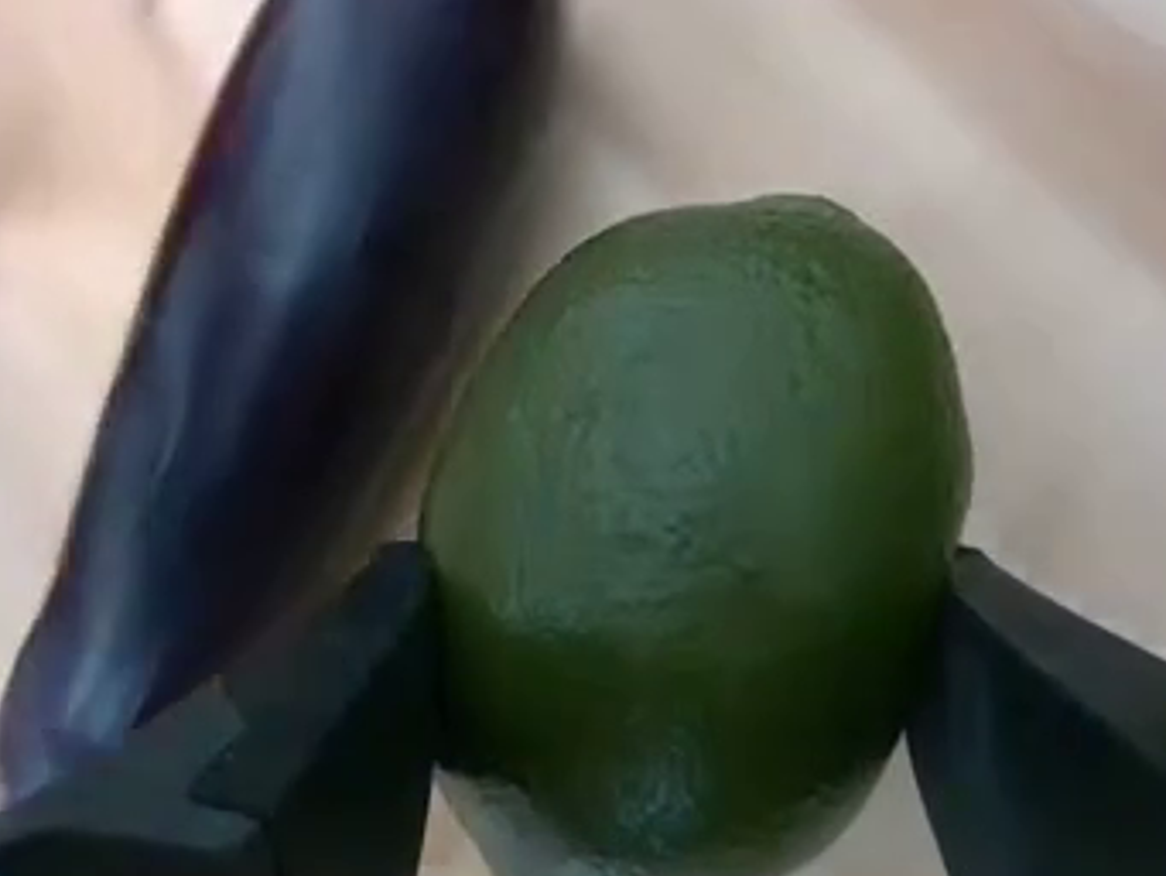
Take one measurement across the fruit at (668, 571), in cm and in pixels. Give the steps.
Physical size ≈ 4.3 cm
Edge pixels: (440, 590), (951, 548)
Size in pixels = √((951 − 440)² + (590 − 548)²) = 513 px
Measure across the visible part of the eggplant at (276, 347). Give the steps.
Physical size ≈ 3.9 cm
Edge pixels: (143, 292), (419, 406)
Size in pixels = √((419 − 143)² + (406 − 292)²) = 299 px
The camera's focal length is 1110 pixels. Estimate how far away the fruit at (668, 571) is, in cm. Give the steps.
Depth = focal length × physical size ÷ size in pixels = 1110 × 4.3 ÷ 513 = 9.3 cm
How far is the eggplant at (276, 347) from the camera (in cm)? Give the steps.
Depth = focal length × physical size ÷ size in pixels = 1110 × 3.9 ÷ 299 = 14.5 cm
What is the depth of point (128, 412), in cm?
14.3
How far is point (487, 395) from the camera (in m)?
0.101
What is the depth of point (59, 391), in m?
0.180
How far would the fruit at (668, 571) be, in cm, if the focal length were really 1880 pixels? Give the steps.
Depth = focal length × physical size ÷ size in pixels = 1880 × 4.3 ÷ 513 = 15.8 cm
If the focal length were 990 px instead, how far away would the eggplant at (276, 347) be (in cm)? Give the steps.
Depth = focal length × physical size ÷ size in pixels = 990 × 3.9 ÷ 299 = 12.9 cm
